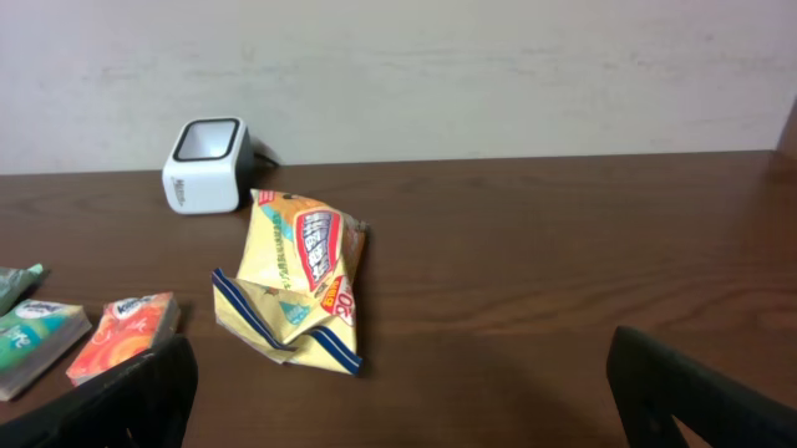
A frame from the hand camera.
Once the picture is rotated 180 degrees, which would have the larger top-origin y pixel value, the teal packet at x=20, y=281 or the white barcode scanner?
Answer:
The white barcode scanner.
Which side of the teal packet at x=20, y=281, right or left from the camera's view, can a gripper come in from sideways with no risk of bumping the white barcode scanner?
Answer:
Left.
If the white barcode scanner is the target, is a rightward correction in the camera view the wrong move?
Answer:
Yes.
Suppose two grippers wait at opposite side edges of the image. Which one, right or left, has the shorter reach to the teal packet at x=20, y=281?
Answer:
Left.
